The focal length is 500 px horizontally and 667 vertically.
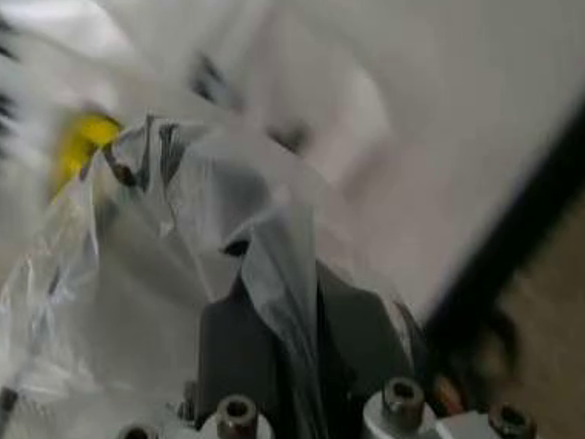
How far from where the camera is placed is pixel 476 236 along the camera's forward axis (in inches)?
17.27

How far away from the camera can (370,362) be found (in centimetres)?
10.5

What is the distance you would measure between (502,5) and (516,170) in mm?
97

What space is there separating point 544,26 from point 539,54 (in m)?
0.014

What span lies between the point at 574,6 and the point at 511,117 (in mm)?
65

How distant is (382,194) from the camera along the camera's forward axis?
16.33 inches

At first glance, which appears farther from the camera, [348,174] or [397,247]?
[397,247]

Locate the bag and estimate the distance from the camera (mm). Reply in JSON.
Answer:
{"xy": [183, 202], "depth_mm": 139}

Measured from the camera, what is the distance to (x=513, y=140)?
416 millimetres

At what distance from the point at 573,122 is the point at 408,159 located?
12.4 centimetres

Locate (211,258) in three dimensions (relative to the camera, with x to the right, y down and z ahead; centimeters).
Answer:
(-2.2, 0.8, 13.3)

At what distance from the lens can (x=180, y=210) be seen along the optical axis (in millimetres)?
140

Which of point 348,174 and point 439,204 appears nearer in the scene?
point 348,174

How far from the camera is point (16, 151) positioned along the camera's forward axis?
358mm

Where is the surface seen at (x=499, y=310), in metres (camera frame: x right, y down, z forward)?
(0.178, 0.060, 0.458)

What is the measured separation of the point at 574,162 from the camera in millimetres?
426

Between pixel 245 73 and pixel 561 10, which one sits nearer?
pixel 245 73

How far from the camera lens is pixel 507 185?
42.7cm
